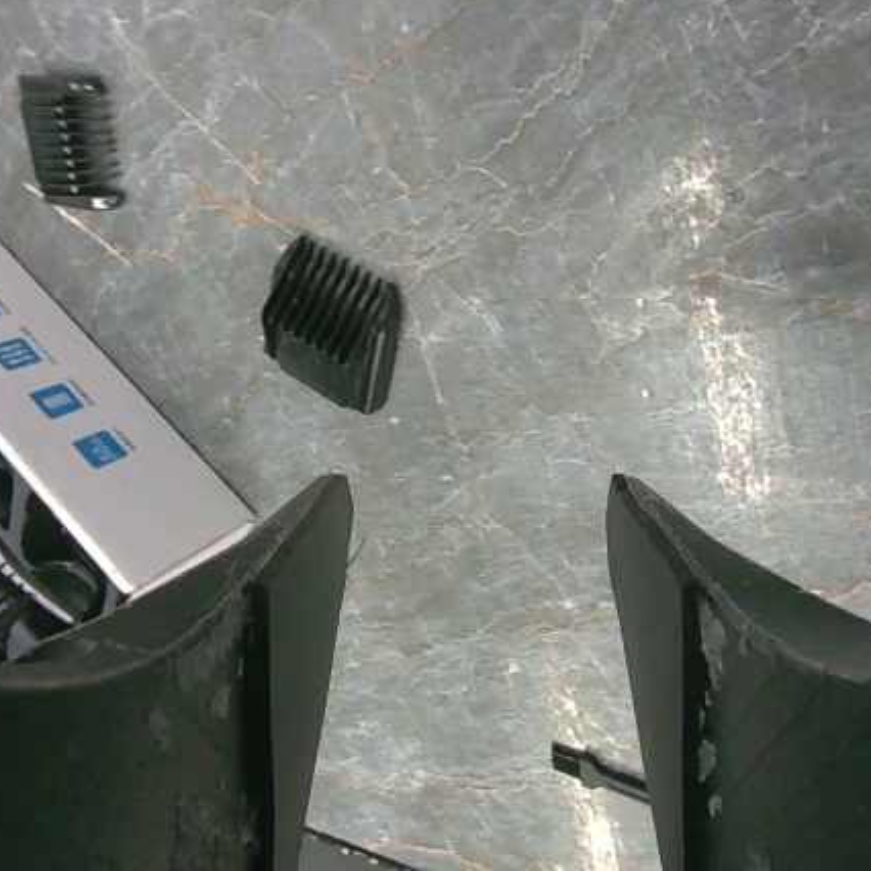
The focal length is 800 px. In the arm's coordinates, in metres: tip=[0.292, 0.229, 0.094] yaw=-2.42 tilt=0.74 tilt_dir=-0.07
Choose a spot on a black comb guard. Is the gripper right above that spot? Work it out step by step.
Black comb guard: at (332, 317)
Going straight down, the gripper lands at: (649, 365)
Gap right in the picture ≈ -0.103 m
Gap up in the picture ≈ 0.001 m
Picture right, in the arm's axes = (cos(yaw), sin(yaw)) = (cos(-2.42), sin(-2.42)) = (-0.751, -0.661)
Picture up, in the arm's axes = (-sin(yaw), cos(yaw)) = (0.661, -0.751)
Move = gap right × picture right + gap up × picture up = -0.103 × (-0.751, -0.661) + 0.001 × (0.661, -0.751) = (0.078, 0.067) m
Goal = tip + move = (0.292, 0.229) + (0.078, 0.067) = (0.370, 0.296) m
Distance to move = √(0.078² + 0.067²) = 0.103 m
Lined up (within 0.02 m)? 0.103 ≥ 0.02, so no
